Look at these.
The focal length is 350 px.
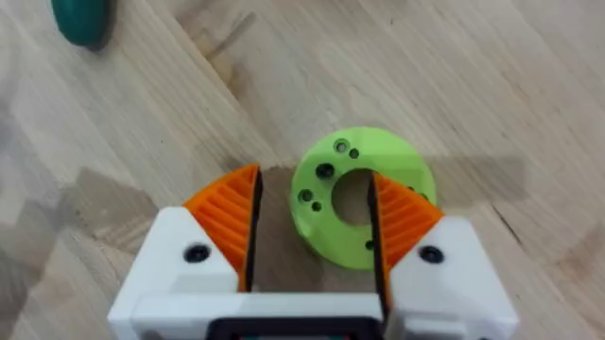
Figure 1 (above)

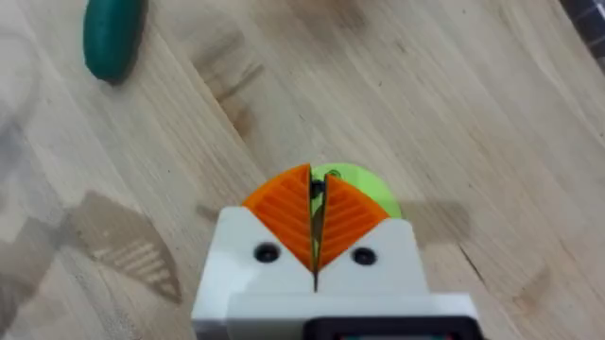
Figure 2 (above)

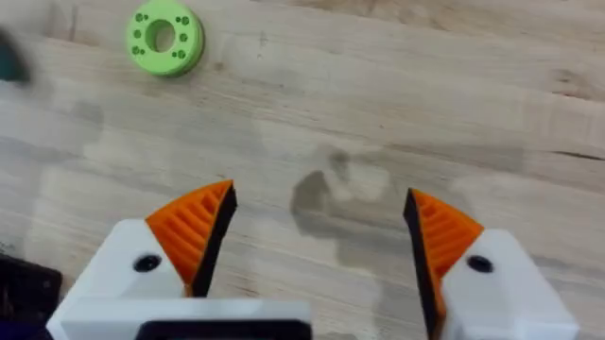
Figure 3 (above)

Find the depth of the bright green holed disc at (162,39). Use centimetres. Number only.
41.7

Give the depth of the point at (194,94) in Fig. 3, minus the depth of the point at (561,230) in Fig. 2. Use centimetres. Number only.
15.6

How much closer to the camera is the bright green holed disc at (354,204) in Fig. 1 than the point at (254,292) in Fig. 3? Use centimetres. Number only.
18.3

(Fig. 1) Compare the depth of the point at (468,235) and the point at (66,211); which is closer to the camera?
point at (468,235)

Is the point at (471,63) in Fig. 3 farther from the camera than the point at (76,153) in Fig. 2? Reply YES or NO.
YES

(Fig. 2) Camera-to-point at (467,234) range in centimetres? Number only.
25.9

